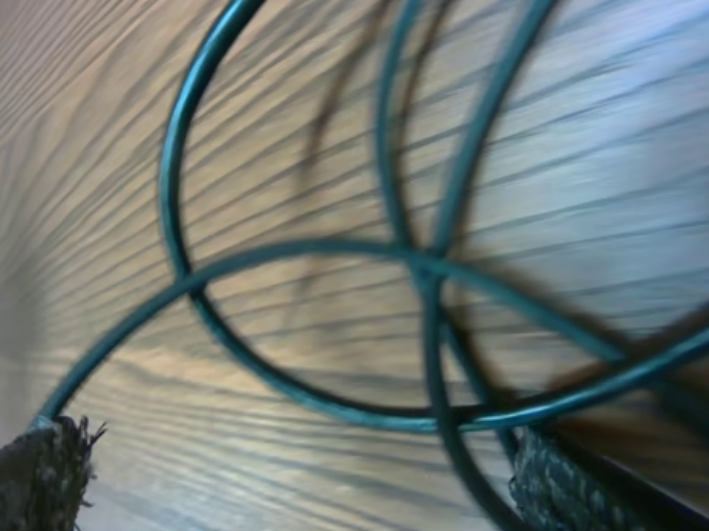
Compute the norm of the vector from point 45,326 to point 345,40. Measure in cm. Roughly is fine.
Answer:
I get 24 centimeters.
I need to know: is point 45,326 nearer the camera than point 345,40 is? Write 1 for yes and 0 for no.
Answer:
0
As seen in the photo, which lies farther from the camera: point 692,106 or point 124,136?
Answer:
Point 124,136 lies farther out.
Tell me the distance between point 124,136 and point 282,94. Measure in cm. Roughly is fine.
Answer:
9 centimeters
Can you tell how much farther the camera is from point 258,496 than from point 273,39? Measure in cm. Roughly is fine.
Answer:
About 3 centimeters further away.
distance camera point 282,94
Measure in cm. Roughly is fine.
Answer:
It's roughly 14 centimeters from the lens.
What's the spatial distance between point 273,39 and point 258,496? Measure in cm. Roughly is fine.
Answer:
About 15 centimeters apart.
